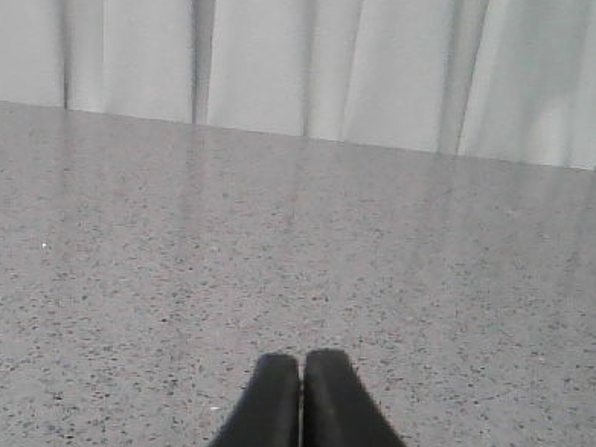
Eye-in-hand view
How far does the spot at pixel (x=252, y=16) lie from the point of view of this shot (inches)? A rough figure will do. I'd estimate 29 in.
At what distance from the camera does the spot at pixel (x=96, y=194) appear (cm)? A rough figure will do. Roughly 57 cm from the viewpoint.
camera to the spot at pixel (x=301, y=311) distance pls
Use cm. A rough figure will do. Close to 42 cm.
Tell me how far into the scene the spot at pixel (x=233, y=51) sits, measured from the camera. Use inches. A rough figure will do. It's about 29 in away.
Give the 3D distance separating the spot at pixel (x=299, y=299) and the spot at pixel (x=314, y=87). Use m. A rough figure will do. About 0.38 m.
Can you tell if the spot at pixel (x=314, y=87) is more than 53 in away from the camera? no
